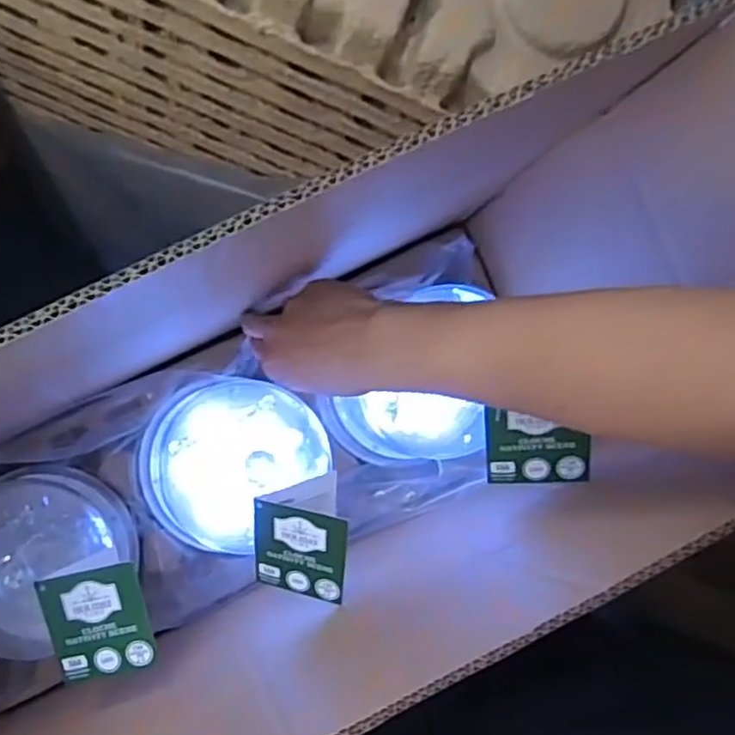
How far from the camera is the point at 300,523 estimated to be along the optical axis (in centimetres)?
42.2

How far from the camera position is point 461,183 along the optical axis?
588mm

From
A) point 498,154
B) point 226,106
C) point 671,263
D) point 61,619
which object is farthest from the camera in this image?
point 226,106

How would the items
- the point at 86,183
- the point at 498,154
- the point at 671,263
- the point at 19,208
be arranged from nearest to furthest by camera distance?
the point at 671,263, the point at 498,154, the point at 86,183, the point at 19,208

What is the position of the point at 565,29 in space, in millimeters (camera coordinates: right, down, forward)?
(124, -218, 559)

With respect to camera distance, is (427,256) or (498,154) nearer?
(498,154)

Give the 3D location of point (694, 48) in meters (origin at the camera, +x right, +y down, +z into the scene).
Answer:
(0.152, -0.147, 0.414)

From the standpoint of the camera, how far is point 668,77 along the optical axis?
430mm

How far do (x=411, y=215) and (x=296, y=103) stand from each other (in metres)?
0.13

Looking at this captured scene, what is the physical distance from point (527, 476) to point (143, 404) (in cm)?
30.7

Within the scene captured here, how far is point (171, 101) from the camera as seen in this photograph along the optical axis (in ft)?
2.12

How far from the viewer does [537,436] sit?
476 millimetres

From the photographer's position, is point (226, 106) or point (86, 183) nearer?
point (226, 106)

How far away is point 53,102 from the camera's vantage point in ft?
2.31

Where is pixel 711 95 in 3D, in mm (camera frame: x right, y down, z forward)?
(160, -124, 411)

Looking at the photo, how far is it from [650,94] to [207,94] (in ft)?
1.13

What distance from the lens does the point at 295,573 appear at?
0.44m

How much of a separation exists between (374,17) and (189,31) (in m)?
0.14

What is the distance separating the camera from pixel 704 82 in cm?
41.2

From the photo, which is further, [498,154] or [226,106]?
[226,106]

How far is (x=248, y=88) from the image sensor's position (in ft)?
1.94

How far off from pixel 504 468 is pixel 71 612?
302 millimetres

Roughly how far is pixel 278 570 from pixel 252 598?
11.3 cm
